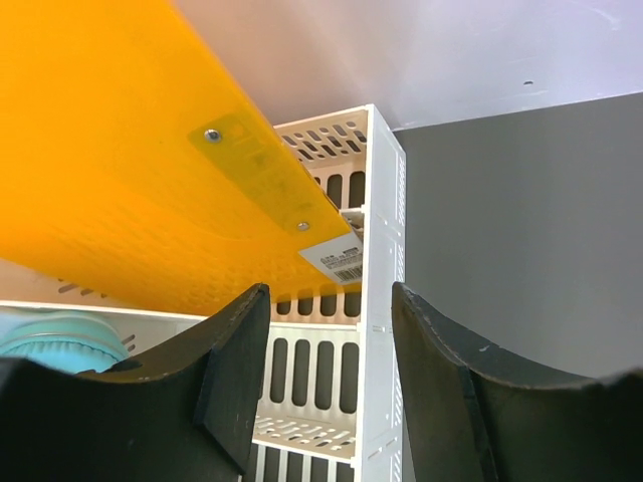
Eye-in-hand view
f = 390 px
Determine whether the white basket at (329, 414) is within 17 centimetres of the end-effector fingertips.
Nope

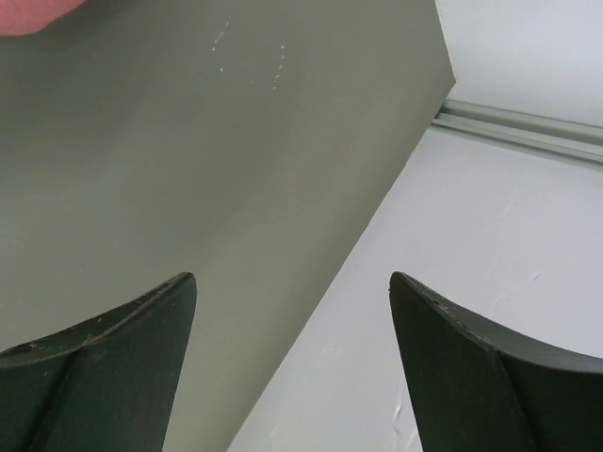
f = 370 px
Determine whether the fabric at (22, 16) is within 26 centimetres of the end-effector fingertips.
Yep

